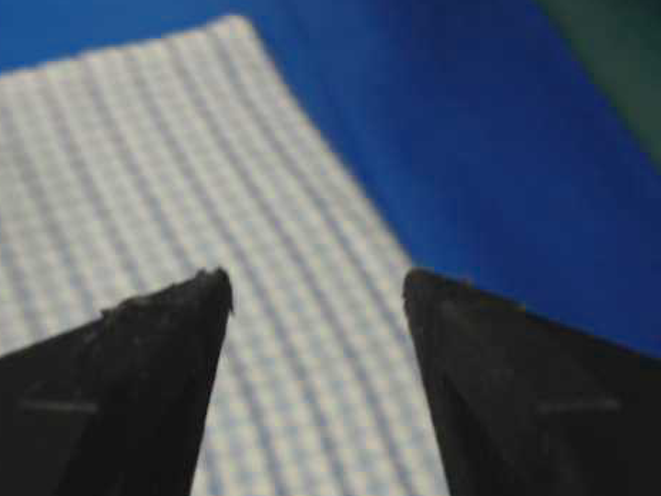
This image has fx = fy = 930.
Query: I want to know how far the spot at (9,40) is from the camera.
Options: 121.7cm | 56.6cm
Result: 56.6cm
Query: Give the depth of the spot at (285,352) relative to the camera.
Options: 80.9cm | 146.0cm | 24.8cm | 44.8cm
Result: 44.8cm
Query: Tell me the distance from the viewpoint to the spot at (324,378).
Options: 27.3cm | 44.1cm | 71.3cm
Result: 44.1cm
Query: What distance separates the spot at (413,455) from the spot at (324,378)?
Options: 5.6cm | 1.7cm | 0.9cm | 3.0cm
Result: 5.6cm
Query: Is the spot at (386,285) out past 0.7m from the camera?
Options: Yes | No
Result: No
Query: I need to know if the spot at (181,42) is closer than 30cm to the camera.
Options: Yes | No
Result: No
